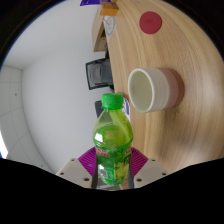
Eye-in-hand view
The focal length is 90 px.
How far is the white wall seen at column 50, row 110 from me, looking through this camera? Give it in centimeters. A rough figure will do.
136 cm
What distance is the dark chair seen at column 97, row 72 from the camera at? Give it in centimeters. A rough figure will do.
101 cm
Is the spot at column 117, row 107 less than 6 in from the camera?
yes
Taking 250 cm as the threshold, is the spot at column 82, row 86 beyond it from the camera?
no
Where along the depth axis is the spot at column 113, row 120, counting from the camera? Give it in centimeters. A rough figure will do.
10 cm
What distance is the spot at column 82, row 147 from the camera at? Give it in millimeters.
1688 mm
